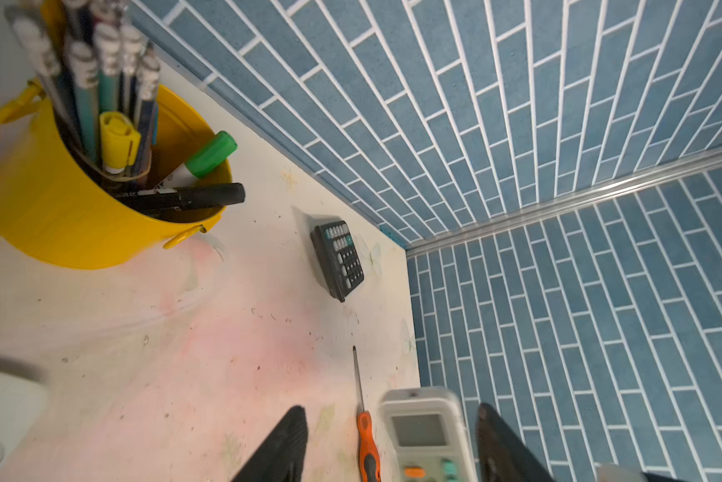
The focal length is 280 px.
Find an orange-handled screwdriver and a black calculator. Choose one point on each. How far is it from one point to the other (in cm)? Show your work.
Orange-handled screwdriver: at (367, 451), depth ~ 43.9 cm
Black calculator: at (331, 238), depth ~ 46.1 cm
Difference in the image plane ~ 31.8 cm
Depth difference = 46.1 - 43.9 = 2.2 cm
Total distance = sqrt(difference in the image plane**2 + depth difference**2) = sqrt(31.8**2 + 2.2**2) = 31.9 cm
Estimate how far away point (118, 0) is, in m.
0.12
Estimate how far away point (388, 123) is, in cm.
47.4
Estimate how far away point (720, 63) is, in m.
0.41
